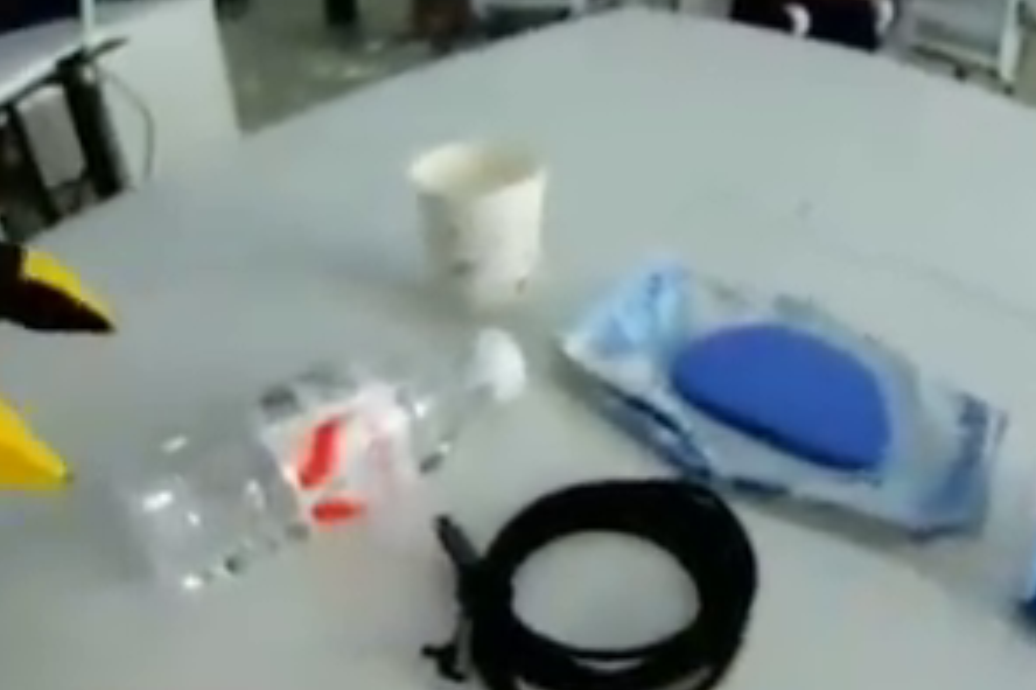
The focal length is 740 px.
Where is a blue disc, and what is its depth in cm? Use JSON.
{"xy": [778, 387], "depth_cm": 31.6}
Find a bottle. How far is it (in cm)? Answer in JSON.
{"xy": [334, 439], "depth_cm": 27.2}
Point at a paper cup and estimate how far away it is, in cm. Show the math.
Location: (498, 222)
Opposite edges: (425, 225), (540, 225)
Apparent size = 540 - 425 = 115 px
Actual size ~ 5.9 cm
Depth = focal length * actual size / apparent size = 740 * 5.9 / 115 = 38.0 cm
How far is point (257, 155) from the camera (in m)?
0.659
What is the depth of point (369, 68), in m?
3.481
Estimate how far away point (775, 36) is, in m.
0.890
